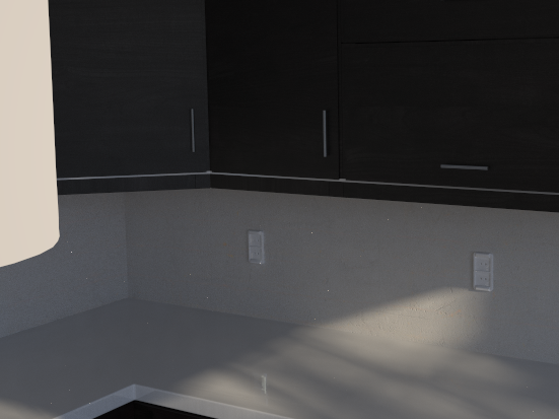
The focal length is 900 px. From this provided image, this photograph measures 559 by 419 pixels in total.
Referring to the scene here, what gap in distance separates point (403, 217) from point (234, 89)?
0.63 meters

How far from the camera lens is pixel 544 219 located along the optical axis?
2430 millimetres

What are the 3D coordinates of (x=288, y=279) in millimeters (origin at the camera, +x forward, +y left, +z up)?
(2960, -31, -228)

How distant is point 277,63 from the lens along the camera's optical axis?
2464mm

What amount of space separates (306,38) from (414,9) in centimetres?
33

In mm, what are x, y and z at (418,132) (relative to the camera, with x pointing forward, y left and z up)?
(2247, -351, 195)

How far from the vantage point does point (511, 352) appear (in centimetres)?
254

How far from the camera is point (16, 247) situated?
0.24m

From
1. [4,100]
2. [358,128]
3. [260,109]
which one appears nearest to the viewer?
[4,100]

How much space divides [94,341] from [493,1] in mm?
1599

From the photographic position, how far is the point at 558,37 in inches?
79.3

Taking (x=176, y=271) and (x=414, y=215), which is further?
(x=176, y=271)

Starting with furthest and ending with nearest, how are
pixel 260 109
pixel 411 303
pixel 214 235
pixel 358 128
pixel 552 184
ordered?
pixel 214 235
pixel 411 303
pixel 260 109
pixel 358 128
pixel 552 184

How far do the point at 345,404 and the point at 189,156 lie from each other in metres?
0.86

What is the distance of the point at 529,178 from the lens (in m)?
2.10

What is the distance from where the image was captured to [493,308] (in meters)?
2.56

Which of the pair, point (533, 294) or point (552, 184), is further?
point (533, 294)

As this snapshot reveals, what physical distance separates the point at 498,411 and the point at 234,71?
1164 mm

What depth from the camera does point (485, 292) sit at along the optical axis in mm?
2562

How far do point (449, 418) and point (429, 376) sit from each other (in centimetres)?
29

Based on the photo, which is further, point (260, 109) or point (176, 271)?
point (176, 271)

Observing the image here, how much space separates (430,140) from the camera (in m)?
2.23

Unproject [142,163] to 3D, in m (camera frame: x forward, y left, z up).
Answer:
(2.62, 0.39, 0.13)
